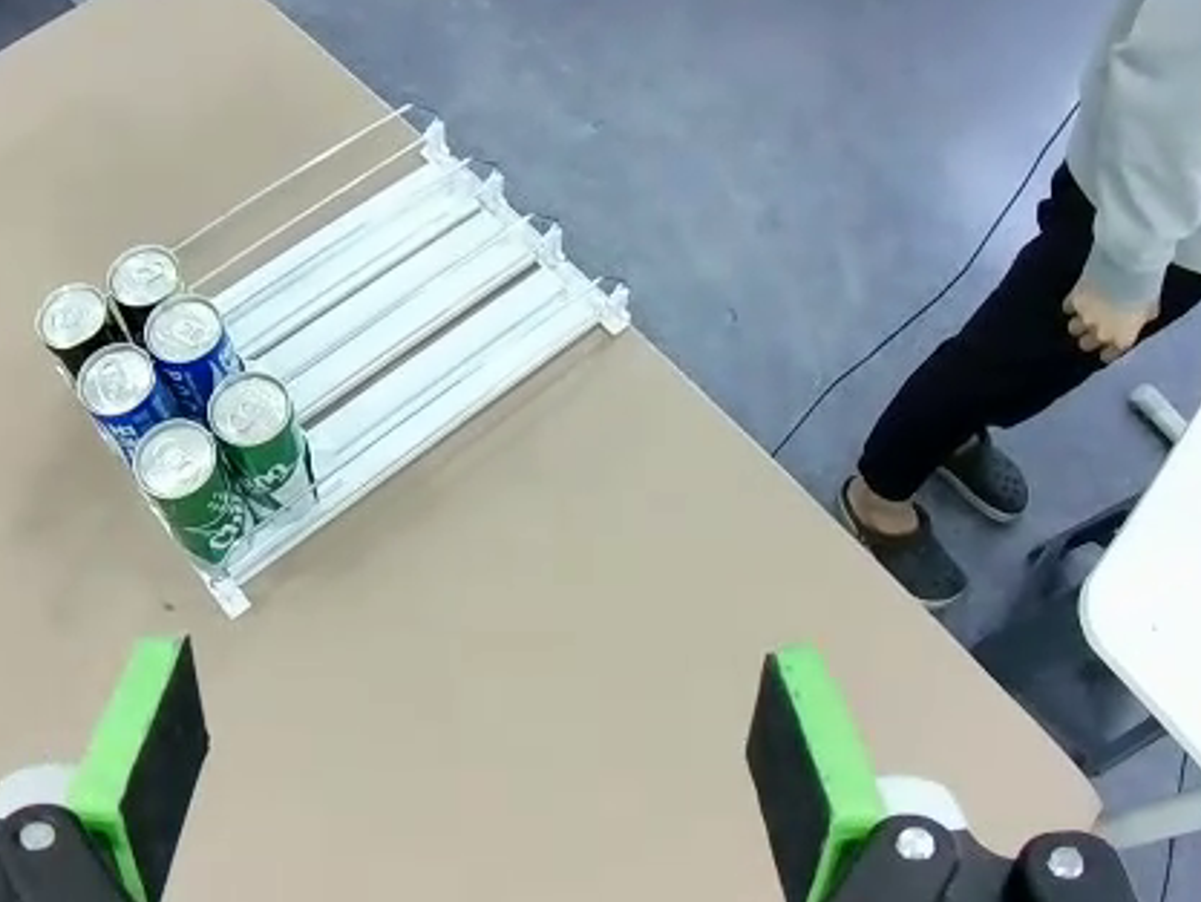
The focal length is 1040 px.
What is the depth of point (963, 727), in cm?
64.8
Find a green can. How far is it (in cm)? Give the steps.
Pixel: (182, 476)
Opposite edges: (160, 511), (228, 474)
Apparent size = √((228 - 160)² + (511 - 474)²) = 77 px
Real size ≈ 4.8 cm
Depth = focal length × real size / apparent size = 1040 × 4.8 / 77 = 64.8 cm
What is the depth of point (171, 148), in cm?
91.3
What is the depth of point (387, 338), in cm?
80.1
